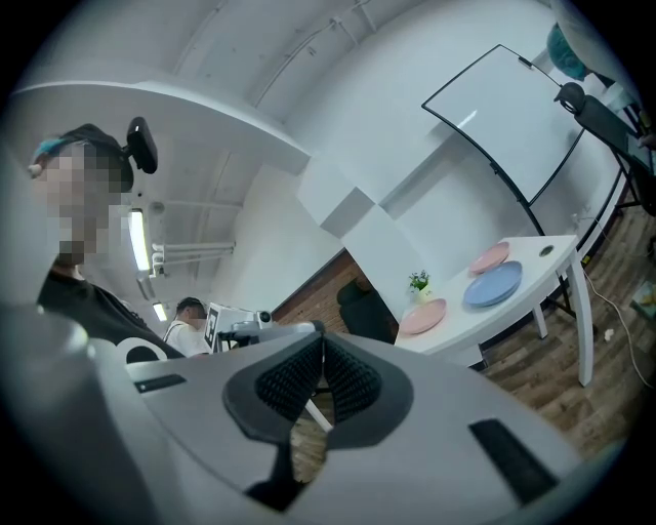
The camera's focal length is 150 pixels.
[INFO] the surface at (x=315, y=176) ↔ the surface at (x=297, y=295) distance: 138.7 cm
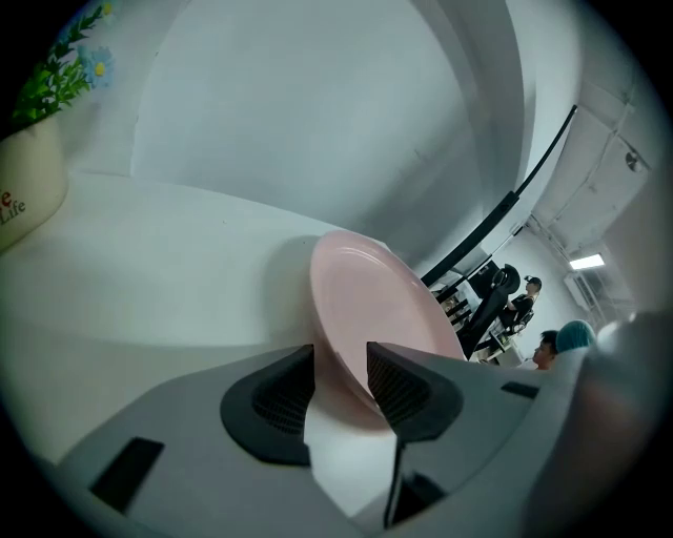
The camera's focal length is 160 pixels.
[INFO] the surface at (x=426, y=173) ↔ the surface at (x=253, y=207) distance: 62.6 cm
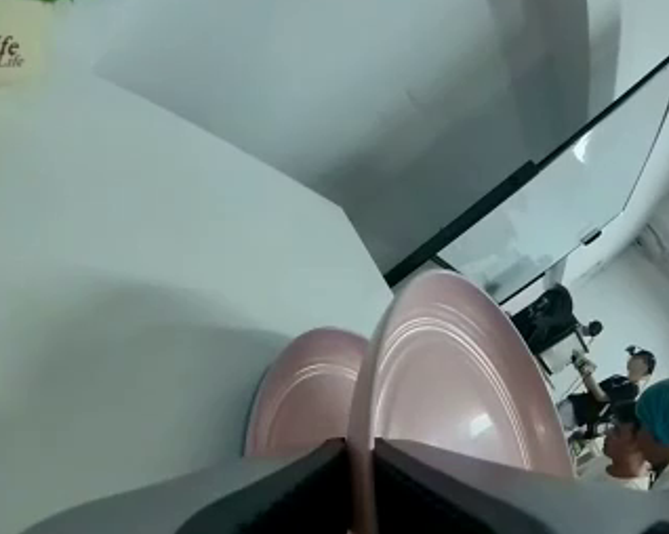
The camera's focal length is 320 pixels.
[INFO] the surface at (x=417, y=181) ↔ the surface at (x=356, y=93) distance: 42.0 cm
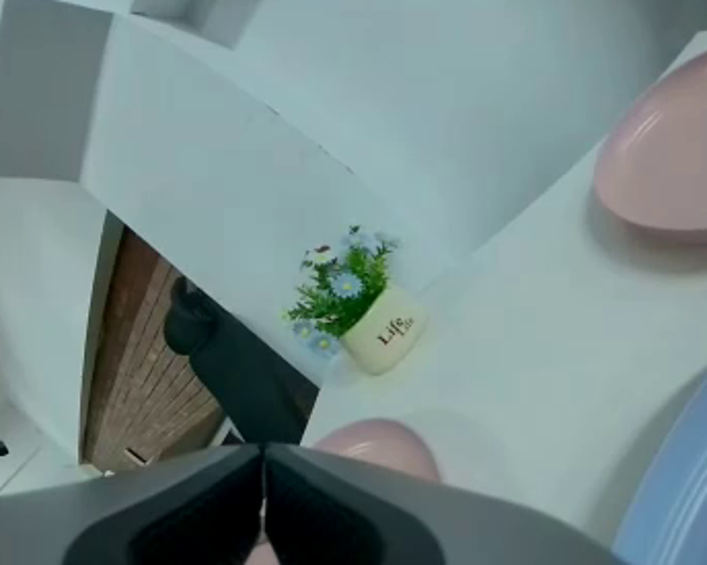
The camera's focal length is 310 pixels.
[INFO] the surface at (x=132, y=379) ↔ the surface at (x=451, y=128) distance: 173.1 cm
